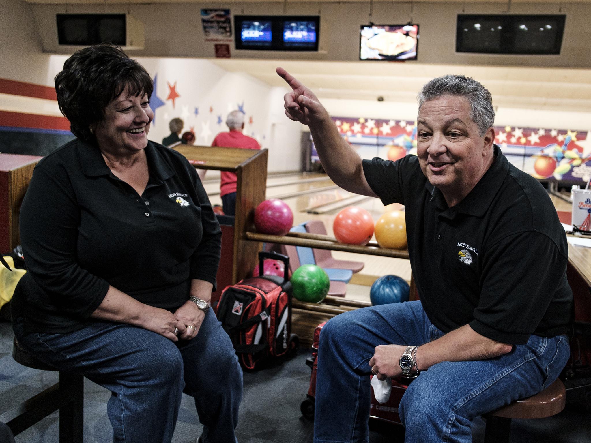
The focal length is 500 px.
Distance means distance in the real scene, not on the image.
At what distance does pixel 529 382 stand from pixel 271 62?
8544 millimetres

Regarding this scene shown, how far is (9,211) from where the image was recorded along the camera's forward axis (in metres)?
2.71

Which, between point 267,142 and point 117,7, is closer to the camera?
point 117,7

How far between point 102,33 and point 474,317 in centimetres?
499

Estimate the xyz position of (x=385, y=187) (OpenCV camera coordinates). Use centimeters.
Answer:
(27, -10, 149)

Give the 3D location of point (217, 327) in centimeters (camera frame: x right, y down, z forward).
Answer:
(-23, 31, 146)

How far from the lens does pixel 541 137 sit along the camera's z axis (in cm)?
1406

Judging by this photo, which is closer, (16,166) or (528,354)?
(528,354)

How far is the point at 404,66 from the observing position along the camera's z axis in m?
7.79

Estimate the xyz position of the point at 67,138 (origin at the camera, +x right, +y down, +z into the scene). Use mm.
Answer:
(-2613, -947, 5750)

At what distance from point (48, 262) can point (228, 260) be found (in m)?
1.53

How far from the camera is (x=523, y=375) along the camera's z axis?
115cm

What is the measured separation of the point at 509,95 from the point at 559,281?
10.4m

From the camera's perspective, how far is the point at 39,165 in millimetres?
1201

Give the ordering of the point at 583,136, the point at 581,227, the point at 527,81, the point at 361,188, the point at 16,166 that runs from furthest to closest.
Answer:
1. the point at 583,136
2. the point at 527,81
3. the point at 16,166
4. the point at 581,227
5. the point at 361,188

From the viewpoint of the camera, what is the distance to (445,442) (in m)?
1.06

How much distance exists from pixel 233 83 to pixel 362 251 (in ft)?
28.9

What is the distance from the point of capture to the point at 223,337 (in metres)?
1.44

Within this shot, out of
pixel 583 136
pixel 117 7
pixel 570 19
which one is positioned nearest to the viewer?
pixel 570 19

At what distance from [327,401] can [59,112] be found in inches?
212

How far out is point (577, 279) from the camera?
6.91 ft

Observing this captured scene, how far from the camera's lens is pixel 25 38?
5387 mm
